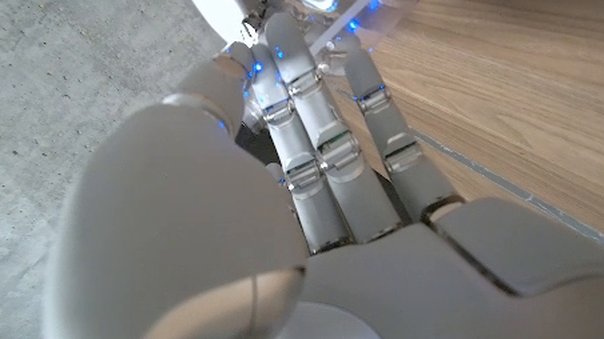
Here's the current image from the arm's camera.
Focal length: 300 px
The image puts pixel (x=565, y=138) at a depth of 0.23 m.
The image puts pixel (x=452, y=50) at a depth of 0.25 m.
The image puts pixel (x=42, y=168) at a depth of 0.71 m.
